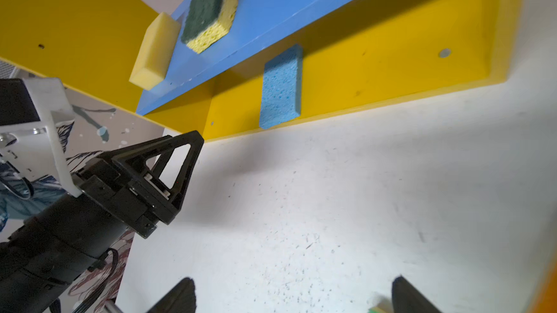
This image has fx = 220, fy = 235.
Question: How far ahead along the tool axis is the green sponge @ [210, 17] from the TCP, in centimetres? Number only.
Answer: 18.7

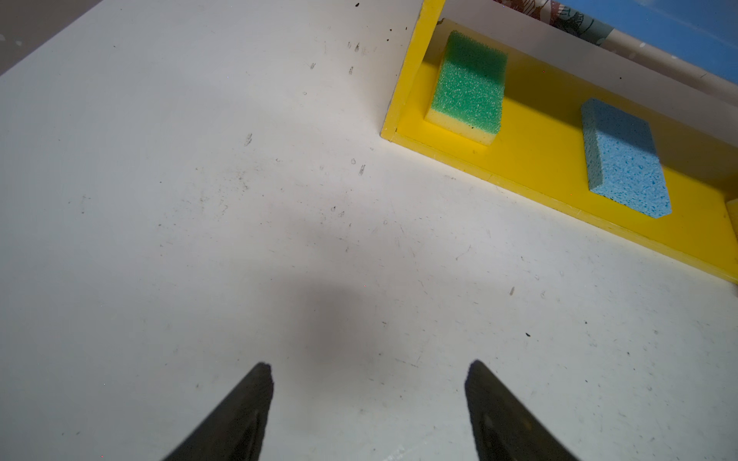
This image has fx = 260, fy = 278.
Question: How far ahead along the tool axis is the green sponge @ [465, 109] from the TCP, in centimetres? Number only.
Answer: 19.5

